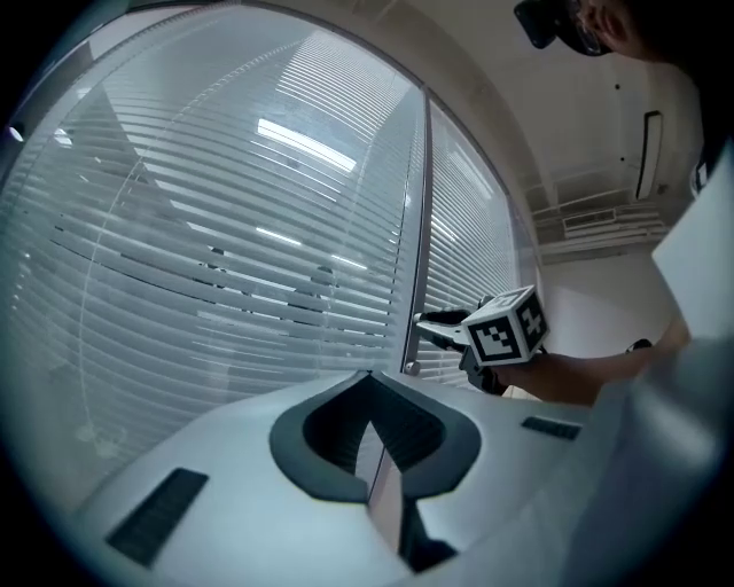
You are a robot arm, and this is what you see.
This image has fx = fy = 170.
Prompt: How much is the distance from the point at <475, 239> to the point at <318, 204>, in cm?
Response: ~58.0 cm

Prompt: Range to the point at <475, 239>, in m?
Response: ~0.576 m

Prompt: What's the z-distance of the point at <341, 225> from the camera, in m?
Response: ~0.284 m

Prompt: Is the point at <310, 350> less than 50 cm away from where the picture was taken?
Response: yes

